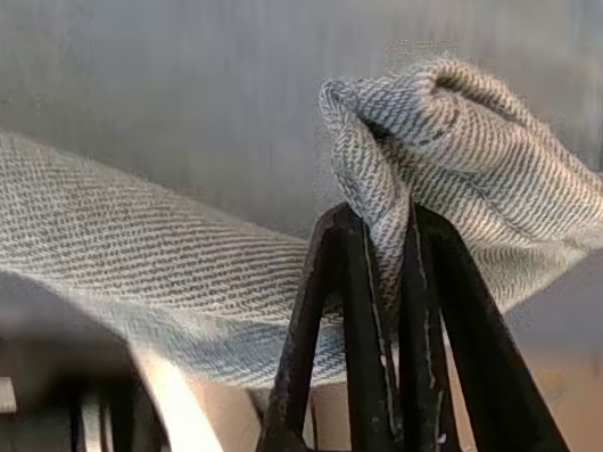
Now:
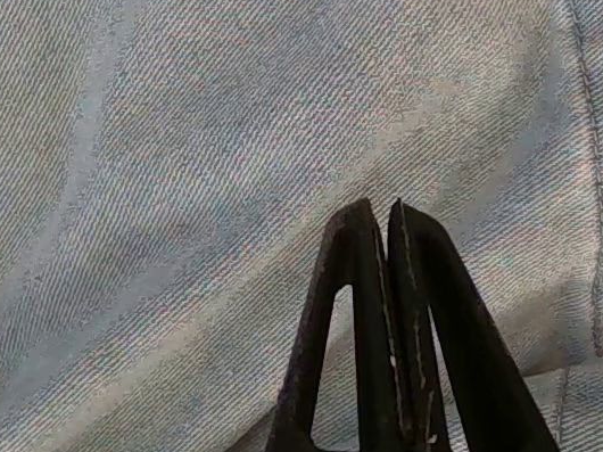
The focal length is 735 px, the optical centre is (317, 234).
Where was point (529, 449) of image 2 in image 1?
on the gripper
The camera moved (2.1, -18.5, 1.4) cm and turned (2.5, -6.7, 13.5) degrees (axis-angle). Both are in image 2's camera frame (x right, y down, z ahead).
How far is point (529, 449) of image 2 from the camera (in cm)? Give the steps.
In image 1: it moves with the camera, so can't triangulate
Estimated depth ≈ 8.2 cm
